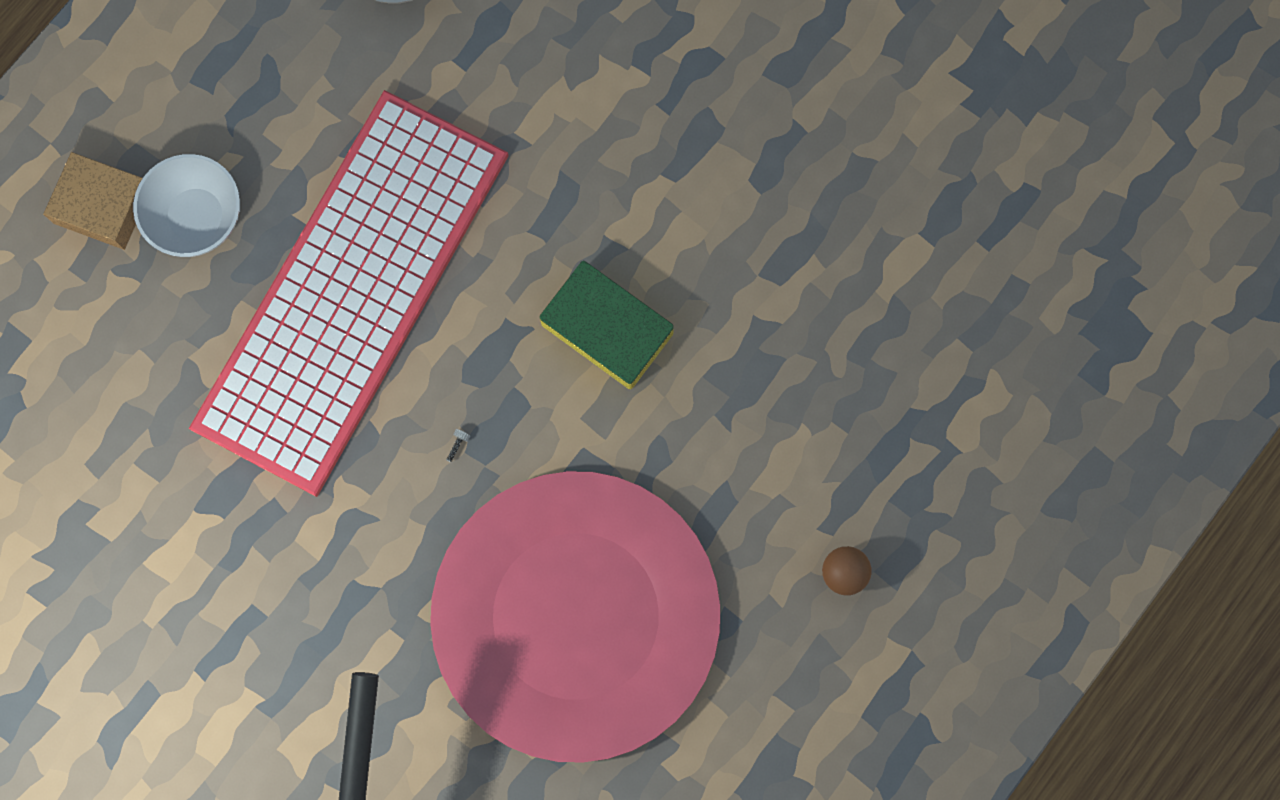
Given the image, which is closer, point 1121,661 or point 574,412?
point 574,412

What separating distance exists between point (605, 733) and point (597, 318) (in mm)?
364

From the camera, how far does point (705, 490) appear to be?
1662mm

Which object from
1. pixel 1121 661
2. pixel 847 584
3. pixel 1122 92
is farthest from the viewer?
pixel 1121 661

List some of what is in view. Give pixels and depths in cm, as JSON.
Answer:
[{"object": "plate", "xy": [575, 617], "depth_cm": 163.8}, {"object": "bowl", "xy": [186, 205], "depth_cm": 171.0}]

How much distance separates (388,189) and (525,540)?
13.56 inches

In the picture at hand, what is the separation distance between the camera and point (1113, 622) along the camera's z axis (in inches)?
64.48

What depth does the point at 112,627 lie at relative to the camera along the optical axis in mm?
1644

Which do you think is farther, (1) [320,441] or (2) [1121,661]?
(2) [1121,661]

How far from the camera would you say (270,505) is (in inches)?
65.45

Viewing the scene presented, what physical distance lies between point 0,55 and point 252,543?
1.27 metres

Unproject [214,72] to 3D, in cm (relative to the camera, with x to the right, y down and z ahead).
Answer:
(-39.6, -30.5, 173.7)

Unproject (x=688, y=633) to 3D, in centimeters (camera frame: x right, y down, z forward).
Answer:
(4.2, 20.4, 162.7)

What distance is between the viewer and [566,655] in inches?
64.26

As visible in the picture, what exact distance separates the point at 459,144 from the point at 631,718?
1.774 ft

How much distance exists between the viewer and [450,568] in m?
1.64

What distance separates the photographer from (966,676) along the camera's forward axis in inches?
64.18

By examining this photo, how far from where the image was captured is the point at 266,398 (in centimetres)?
166.3
